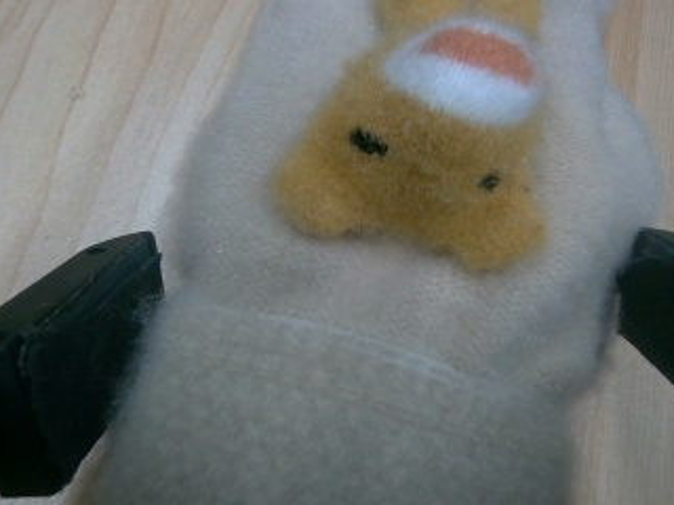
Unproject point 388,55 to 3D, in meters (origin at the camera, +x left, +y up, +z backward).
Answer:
(-0.007, 0.028, -0.064)

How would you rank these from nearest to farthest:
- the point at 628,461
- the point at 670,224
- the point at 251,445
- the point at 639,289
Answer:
the point at 251,445 < the point at 639,289 < the point at 628,461 < the point at 670,224

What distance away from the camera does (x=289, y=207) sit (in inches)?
2.69

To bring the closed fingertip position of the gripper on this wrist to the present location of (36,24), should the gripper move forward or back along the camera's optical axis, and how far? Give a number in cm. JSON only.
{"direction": "forward", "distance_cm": 1.9}

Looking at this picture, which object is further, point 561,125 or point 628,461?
point 628,461

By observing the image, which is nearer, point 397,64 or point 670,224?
point 397,64

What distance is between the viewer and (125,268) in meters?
0.078

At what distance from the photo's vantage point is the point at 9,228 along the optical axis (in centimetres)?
11.0

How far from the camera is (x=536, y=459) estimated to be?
2.65 inches

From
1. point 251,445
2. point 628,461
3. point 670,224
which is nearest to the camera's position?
point 251,445

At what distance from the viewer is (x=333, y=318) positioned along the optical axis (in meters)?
0.065

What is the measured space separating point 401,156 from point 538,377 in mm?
40

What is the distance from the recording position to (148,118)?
123 millimetres

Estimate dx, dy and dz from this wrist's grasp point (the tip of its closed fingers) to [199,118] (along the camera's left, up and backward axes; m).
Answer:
(0.052, 0.038, -0.013)

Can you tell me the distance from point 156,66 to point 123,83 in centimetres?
1.0

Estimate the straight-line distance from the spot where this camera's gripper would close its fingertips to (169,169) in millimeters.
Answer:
63

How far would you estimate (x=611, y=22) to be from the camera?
5.82 inches

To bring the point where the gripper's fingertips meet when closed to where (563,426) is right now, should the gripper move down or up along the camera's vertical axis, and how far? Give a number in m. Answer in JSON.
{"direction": "down", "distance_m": 0.024}

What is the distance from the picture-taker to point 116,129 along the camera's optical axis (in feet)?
0.397

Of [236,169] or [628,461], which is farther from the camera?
[628,461]

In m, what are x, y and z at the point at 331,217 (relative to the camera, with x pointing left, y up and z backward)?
(0.001, 0.005, -0.067)

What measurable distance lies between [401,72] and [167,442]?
0.055 meters

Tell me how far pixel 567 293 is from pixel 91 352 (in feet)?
0.237

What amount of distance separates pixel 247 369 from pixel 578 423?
0.086m

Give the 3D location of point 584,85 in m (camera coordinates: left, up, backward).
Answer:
(-0.043, 0.029, -0.076)

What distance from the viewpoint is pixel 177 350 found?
0.060 m

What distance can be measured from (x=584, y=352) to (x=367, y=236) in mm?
41
